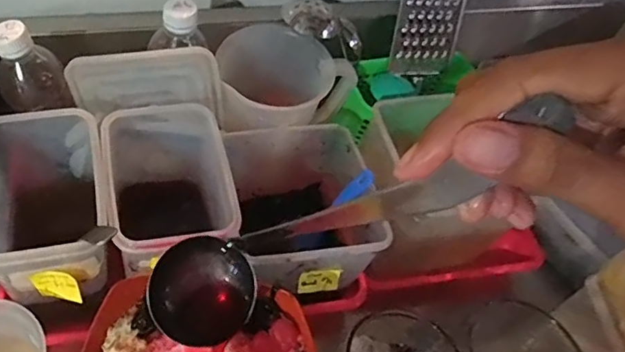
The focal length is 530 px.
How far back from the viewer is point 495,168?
17.8cm

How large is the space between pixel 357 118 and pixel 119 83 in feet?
0.880

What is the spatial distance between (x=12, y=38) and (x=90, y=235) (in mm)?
193

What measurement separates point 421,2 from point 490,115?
0.477 m

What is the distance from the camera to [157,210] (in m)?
0.558

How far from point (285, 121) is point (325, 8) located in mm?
133

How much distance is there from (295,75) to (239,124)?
0.363 feet

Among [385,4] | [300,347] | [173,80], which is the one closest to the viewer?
[300,347]

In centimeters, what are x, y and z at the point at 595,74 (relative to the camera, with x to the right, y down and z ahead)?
(7.8, -3.0, 17.2)

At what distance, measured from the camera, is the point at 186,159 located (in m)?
0.518

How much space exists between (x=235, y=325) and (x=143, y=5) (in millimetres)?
435

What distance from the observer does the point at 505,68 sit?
178 millimetres

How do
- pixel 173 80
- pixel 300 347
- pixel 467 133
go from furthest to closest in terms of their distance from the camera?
pixel 173 80, pixel 300 347, pixel 467 133

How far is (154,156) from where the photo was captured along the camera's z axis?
519 mm

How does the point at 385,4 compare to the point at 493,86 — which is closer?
the point at 493,86

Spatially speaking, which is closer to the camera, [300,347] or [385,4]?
[300,347]

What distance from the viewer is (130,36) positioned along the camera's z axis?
1.803 ft

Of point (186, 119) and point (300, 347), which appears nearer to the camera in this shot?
point (300, 347)

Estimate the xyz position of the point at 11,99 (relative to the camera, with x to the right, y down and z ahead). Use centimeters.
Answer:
(-27.8, -7.1, 43.9)

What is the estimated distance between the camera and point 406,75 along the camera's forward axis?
661 mm

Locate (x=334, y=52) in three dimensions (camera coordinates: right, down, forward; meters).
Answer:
(0.019, -0.134, 0.584)

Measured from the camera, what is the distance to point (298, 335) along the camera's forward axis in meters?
0.401

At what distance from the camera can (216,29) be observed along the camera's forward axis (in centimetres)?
57.8
